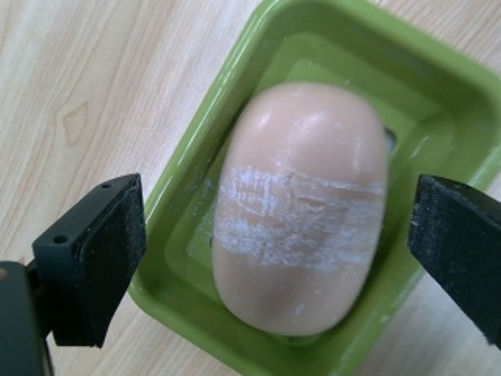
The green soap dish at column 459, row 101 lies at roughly 11 centimeters from the camera.
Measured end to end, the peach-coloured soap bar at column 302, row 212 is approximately 9 centimeters.
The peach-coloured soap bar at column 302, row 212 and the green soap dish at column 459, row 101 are 6 centimeters apart.
